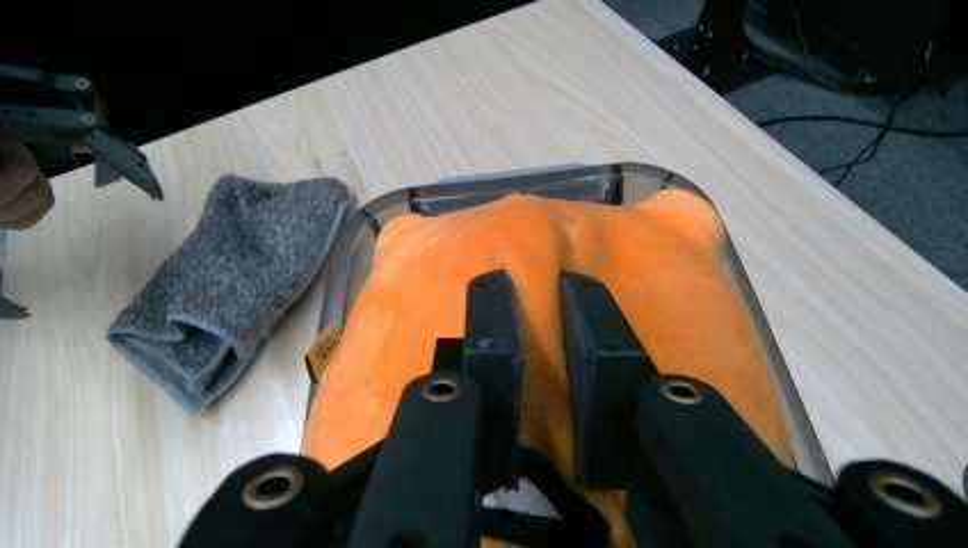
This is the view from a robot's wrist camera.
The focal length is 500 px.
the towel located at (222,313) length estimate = 0.172 m
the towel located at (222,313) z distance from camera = 0.290 m
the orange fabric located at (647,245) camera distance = 0.109 m
